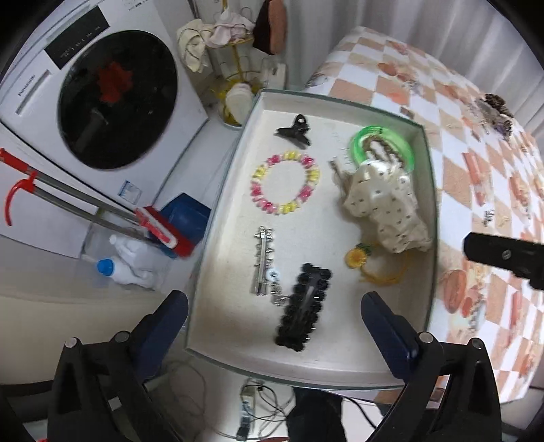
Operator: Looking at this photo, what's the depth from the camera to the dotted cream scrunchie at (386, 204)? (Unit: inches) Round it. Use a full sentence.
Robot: The range from the camera to the dotted cream scrunchie at (386, 204) is 6 inches.
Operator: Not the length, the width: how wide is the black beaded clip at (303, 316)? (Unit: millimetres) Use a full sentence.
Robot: To fit around the black beaded clip at (303, 316), the fingers should spread 30 millimetres.
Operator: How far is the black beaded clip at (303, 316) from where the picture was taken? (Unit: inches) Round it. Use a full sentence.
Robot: The black beaded clip at (303, 316) has a depth from the camera of 7 inches.
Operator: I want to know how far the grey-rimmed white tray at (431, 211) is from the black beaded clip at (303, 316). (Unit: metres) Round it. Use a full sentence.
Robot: The distance of the grey-rimmed white tray at (431, 211) from the black beaded clip at (303, 316) is about 0.17 metres.
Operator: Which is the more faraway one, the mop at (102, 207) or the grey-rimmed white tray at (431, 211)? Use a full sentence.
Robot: Given the mop at (102, 207) and the grey-rimmed white tray at (431, 211), the farther one from the lens is the mop.
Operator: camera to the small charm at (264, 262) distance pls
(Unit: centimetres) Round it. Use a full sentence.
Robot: Relative to the camera, the small charm at (264, 262) sits at a depth of 19 centimetres.
